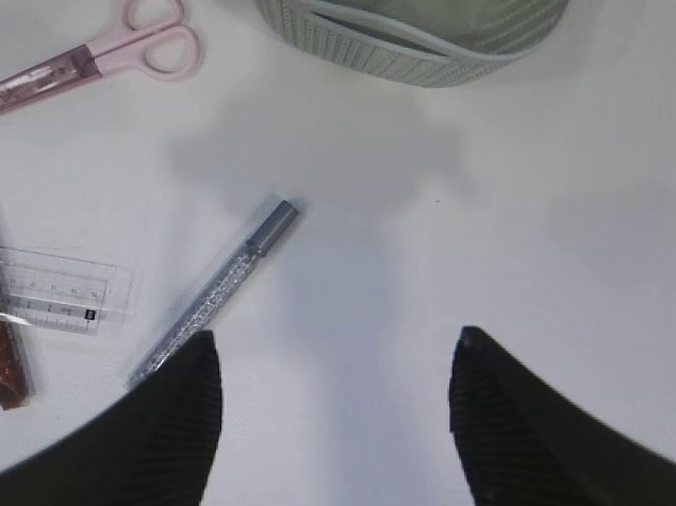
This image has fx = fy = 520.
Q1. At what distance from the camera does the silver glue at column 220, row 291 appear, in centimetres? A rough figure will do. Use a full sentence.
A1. The estimated depth of the silver glue at column 220, row 291 from the camera is 28 centimetres.

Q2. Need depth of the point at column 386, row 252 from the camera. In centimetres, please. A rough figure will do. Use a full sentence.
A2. In this image, the depth of the point at column 386, row 252 is roughly 30 centimetres.

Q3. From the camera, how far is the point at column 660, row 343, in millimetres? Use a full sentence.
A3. The point at column 660, row 343 appears at a camera distance of 322 millimetres.

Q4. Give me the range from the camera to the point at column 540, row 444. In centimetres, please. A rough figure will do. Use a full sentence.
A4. Looking through the camera, the point at column 540, row 444 is about 8 centimetres away.

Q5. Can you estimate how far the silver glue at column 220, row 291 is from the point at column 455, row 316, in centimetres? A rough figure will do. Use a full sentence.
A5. A string stretched from the point at column 455, row 316 to the silver glue at column 220, row 291 would measure 13 centimetres.

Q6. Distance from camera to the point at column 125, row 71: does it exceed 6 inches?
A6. Yes

